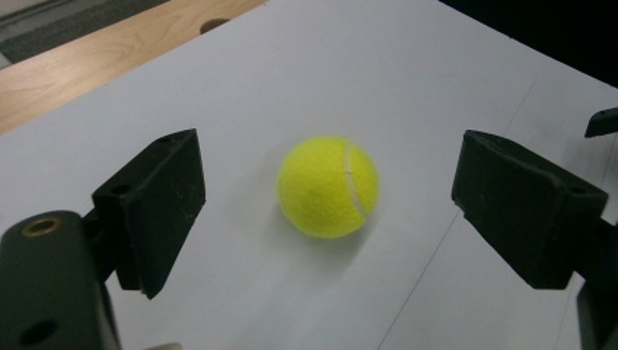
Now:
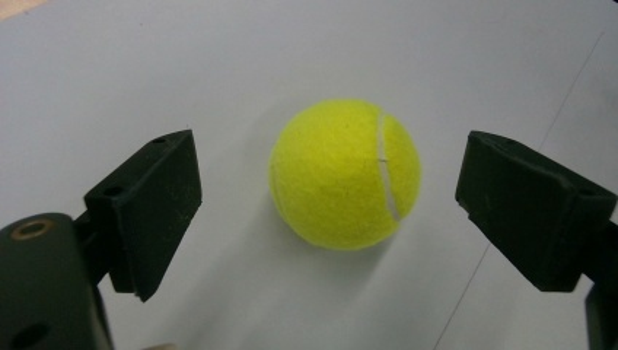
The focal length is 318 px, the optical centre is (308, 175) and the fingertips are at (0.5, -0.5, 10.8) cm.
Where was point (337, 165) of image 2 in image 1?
[319, 176]
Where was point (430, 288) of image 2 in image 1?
[396, 269]
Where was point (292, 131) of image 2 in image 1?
[291, 158]
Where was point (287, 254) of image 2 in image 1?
[290, 245]
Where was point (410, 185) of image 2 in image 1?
[368, 189]
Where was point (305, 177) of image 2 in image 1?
[299, 185]
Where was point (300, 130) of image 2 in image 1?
[296, 156]
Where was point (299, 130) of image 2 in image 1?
[296, 156]
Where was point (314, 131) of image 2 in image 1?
[304, 156]
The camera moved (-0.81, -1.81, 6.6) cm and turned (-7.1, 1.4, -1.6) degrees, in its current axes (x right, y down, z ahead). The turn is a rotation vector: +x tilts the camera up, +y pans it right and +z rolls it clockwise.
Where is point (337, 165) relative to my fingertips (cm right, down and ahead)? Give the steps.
Same point in image 1: (319, 176)
Lens distortion: small
Without the rotation = (319, 176) rotated by (7.1, -1.4, 1.6) degrees = (312, 137)
Shift in y = 137 - 165 = -28 px
Pixels from centre = 137 - 175 = -38 px
Depth = (focal length × move down - pixels from centre × move ahead) / shift = (318 × (-1.81) - (-38) × 6.6) / (-28) = (-575.58 - (-250.8)) / (-28) = -324.78 / (-28) = 11.6 cm
Right of the camera = (x - centre x) × depth / focal length = (337 - 308) × 11.6 / 318 = 1.1 cm
Down from the camera = (y - centre y) × depth / focal length = (165 - 175) × 11.6 / 318 = -0.4 cm
Offset = (right, down, depth) - fingertips = (1.1, -0.4, 11.6) - (0.5, -0.5, 10.8) = (0.6, 0.1, 0.8) cm
Is that point where the fingertips would close? maybe
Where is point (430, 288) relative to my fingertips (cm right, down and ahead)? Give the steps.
Same point in image 1: (396, 269)
Lens distortion: small
Without the rotation = (396, 269) rotated by (7.1, -1.4, 1.6) degrees = (383, 229)
Shift in y = 229 - 288 = -59 px
Pixels from centre = 229 - 175 = 54 px
Depth = (focal length × move down - pixels from centre × move ahead) / shift = (318 × (-1.81) - 54 × 6.6) / (-59) = (-575.58 - 356.4) / (-59) = -931.98 / (-59) = 15.8 cm
Right of the camera = (x - centre x) × depth / focal length = (430 - 308) × 15.8 / 318 = 6.1 cm
Down from the camera = (y - centre y) × depth / focal length = (288 - 175) × 15.8 / 318 = 5.6 cm
Offset = (right, down, depth) - fingertips = (6.1, 5.6, 15.8) - (0.5, -0.5, 10.8) = (5.6, 6.1, 5.0) cm
Is that point where the fingertips would close? no
